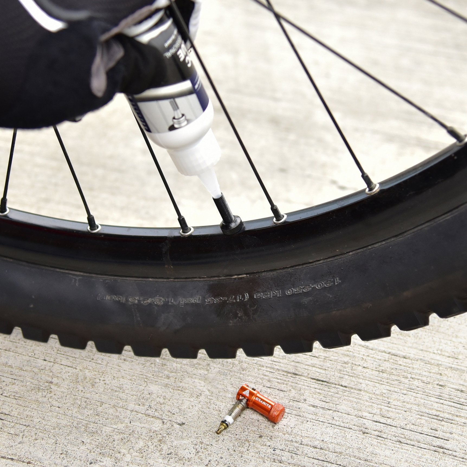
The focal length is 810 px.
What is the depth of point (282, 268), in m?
0.499
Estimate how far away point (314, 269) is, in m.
0.492
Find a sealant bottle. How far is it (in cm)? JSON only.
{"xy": [178, 105], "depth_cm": 42.3}
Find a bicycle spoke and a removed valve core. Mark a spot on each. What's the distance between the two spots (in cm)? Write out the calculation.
Bicycle spoke: pixel (179, 215), depth ≈ 51.7 cm
Removed valve core: pixel (232, 415), depth ≈ 53.1 cm
Offset across the image ≈ 13.5 cm
Depth offset = 53.1 - 51.7 = 1.4 cm
Total distance = √(offset across the image² + depth offset²) = √(13.5² + 1.4²) = 13.6 cm
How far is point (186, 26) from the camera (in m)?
0.430
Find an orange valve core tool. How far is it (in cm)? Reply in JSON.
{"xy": [261, 403], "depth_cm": 53.5}
